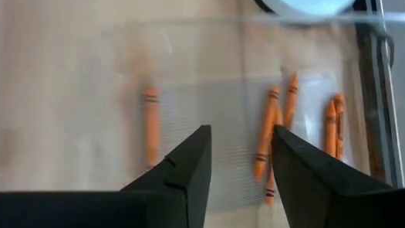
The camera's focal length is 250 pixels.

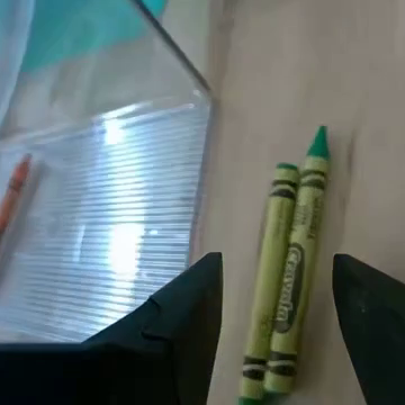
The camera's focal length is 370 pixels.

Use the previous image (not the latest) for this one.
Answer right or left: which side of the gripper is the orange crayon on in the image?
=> Right.
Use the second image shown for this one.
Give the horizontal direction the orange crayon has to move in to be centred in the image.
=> Right.
